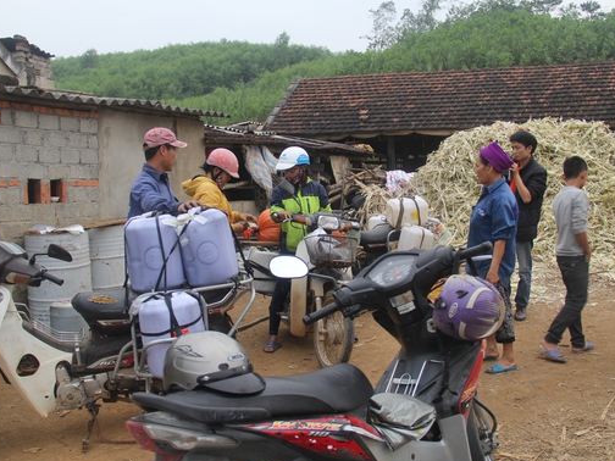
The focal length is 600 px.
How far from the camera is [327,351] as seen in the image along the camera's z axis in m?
5.14

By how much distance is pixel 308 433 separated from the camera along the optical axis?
2084 mm

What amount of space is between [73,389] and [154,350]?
73cm

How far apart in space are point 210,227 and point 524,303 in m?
4.36

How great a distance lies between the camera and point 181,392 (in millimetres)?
2121

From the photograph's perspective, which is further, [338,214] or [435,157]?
[435,157]

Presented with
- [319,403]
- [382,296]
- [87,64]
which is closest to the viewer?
[319,403]

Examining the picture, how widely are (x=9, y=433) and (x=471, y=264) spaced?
10.9 feet

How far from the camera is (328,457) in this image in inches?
85.9

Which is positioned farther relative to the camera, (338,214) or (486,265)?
(338,214)

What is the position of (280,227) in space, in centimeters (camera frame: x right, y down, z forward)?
(-28, -3, 601)

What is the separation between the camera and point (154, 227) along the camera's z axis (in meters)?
3.66

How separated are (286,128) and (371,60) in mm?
15231

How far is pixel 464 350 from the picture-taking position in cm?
280

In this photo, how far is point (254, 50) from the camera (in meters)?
53.2

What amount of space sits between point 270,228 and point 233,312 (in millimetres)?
1998

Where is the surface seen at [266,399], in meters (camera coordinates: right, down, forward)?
(-0.14, 0.59, 2.09)

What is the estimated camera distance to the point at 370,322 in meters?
7.08

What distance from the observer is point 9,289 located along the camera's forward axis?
387 cm

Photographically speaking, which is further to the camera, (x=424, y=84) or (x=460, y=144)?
(x=424, y=84)

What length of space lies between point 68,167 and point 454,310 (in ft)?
19.6

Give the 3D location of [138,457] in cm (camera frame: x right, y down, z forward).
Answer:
(-104, 139, 366)

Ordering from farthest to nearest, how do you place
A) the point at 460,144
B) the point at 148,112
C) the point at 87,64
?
the point at 87,64, the point at 460,144, the point at 148,112
